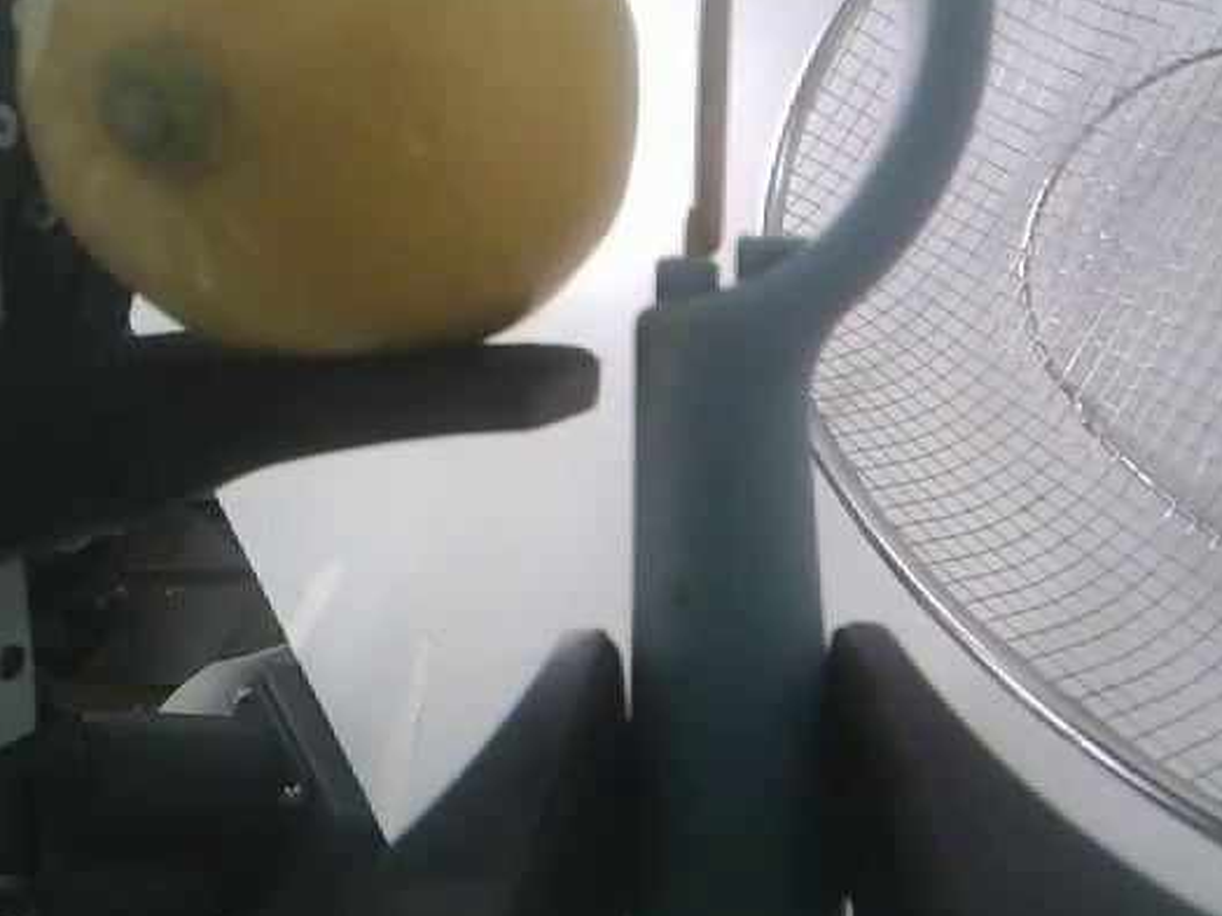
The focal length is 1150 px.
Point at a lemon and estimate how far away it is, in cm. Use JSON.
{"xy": [335, 113], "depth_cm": 9.5}
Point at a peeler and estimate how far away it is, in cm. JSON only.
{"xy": [723, 601], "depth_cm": 10.3}
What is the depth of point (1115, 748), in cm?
21.7
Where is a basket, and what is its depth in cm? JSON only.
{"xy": [1178, 368], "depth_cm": 29.1}
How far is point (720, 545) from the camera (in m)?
0.104
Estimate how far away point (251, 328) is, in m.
0.108
